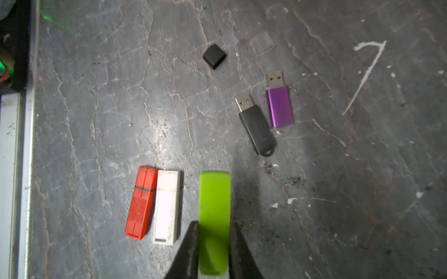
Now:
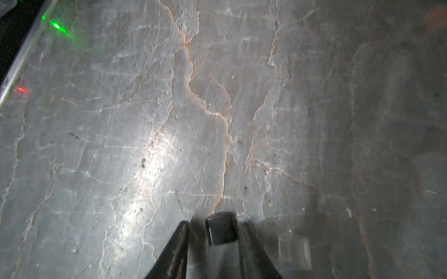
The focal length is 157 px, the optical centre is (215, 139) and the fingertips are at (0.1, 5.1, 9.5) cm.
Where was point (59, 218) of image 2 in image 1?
[111, 113]
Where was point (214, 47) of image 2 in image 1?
out of view
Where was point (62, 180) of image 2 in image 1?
[101, 92]
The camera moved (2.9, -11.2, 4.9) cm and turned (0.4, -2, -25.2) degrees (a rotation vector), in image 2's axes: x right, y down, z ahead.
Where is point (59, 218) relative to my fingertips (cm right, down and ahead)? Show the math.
Same point in image 1: (111, 113)
Lens distortion: small
Corrected for the turn = (111, 113) rotated by (-0.4, 2, 25.2) degrees = (139, 75)
Disparity in y = 75 - 218 = -143 px
Pixels from centre = 75 - 139 = -64 px
Depth = (focal length * move down - pixels from centre * move ahead) / disparity = (157 * (-11.2) - (-64) * 4.9) / (-143) = (-1758.4 - (-313.6)) / (-143) = -1444.8 / (-143) = 10.1 cm
Right of the camera ~ -10.0 cm
Down from the camera ~ 4.8 cm
Offset = (right, down, depth) - fingertips = (-10.0, 4.8, 10.1) - (0.1, 5.1, 9.5) = (-10.1, -0.3, 0.6) cm
Is that point where the fingertips would close? no
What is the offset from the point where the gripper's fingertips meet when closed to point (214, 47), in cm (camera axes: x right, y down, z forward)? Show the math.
Same point in image 1: out of view, so can't triangulate
Estimated depth ~ 11.6 cm
Right of the camera ~ -0.1 cm
Down from the camera ~ -6.4 cm
Offset = (right, down, depth) - fingertips = (-0.1, -6.4, 11.6) - (0.1, 5.1, 9.5) = (-0.2, -11.5, 2.1) cm
Is that point where the fingertips would close? no
